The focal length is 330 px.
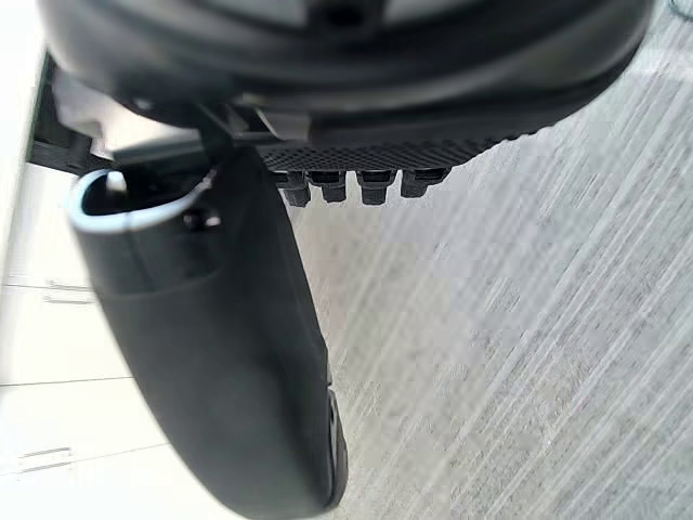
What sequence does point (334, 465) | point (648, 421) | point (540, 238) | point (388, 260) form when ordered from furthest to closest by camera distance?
point (388, 260), point (540, 238), point (648, 421), point (334, 465)

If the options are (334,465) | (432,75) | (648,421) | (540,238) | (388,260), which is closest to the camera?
(432,75)

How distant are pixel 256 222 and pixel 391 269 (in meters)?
0.857

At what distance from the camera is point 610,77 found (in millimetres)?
57

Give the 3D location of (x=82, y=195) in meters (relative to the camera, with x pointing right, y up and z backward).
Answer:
(-0.039, 0.010, -0.049)

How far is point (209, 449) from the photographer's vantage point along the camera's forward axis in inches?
2.36

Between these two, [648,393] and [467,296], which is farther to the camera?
[467,296]

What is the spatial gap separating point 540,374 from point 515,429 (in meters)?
0.118

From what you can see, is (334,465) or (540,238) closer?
(334,465)

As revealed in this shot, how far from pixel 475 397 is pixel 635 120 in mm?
586

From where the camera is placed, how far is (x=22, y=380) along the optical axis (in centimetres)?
116.5

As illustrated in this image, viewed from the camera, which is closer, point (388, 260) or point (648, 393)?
point (648, 393)

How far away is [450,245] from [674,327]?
16.14 inches

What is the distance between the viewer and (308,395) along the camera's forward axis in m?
0.062

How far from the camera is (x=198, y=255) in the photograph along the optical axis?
1.84 inches

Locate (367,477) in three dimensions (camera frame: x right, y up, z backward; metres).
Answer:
(0.046, -0.551, -0.849)

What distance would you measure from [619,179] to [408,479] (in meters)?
0.755

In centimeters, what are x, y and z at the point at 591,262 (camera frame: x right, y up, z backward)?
(42.4, 0.2, -57.3)

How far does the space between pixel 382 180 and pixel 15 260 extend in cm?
138.1

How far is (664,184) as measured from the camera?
0.516 metres

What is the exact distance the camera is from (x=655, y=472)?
47.0cm

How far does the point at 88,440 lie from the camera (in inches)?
44.85

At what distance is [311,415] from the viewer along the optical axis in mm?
64
